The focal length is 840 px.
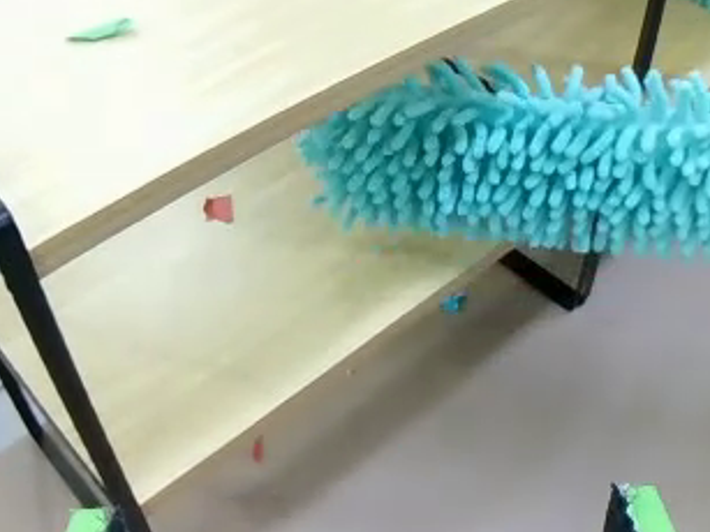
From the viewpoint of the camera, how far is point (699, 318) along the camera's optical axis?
0.685 metres

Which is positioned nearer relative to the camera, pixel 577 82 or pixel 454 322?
pixel 577 82

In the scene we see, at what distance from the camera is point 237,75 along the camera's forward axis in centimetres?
33.3

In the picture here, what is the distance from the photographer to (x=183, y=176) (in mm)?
299

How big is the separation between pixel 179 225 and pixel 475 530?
0.944ft

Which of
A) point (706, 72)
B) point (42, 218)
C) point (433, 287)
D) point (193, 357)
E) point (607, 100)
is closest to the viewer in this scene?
point (42, 218)

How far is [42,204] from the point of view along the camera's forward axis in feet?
0.927

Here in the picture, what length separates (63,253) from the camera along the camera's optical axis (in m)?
0.277

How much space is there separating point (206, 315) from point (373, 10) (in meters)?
0.207

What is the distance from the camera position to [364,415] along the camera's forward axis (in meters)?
0.622

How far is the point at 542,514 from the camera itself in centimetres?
56.4

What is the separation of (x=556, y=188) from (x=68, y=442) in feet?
0.956

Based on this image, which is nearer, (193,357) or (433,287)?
(193,357)

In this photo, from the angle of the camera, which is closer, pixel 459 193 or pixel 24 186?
pixel 24 186

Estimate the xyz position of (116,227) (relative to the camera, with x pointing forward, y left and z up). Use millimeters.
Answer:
(288, 84, 14)

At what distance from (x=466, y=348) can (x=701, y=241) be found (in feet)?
0.880

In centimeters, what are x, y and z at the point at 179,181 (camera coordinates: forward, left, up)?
(29.8, 6.3, 3.1)

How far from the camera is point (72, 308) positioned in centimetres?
48.5

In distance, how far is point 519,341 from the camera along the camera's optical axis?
66.9cm

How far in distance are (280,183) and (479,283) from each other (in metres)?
0.226

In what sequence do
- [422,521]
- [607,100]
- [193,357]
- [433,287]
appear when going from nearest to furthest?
[607,100]
[193,357]
[433,287]
[422,521]

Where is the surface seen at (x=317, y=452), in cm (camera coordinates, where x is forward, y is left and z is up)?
(60.1, 2.7, -13.5)

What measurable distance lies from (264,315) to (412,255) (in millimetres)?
100
